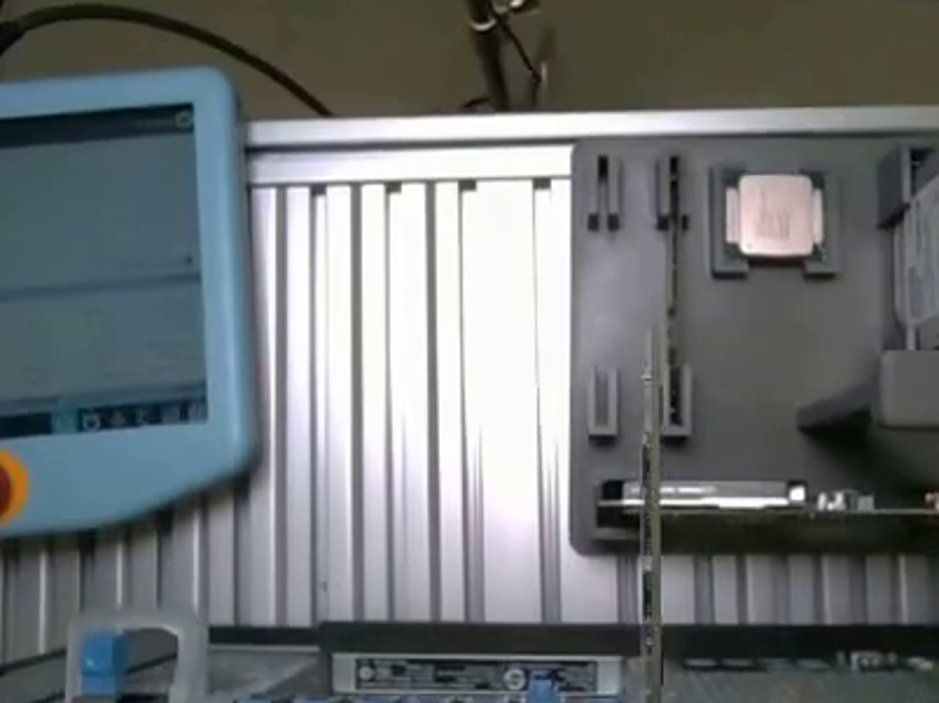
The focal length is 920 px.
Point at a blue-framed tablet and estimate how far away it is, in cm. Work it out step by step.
Location: (45, 260)
Edge pixels: (25, 82), (53, 530)
Size in pixels = sqrt((53 - 25)^2 + (530 - 82)^2) = 449 px
True size: about 22.6 cm
Distance = focal length * true size / size in pixels = 920 * 22.6 / 449 = 46.3 cm
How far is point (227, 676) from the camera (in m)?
0.386
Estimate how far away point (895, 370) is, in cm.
33.7
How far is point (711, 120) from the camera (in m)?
0.492
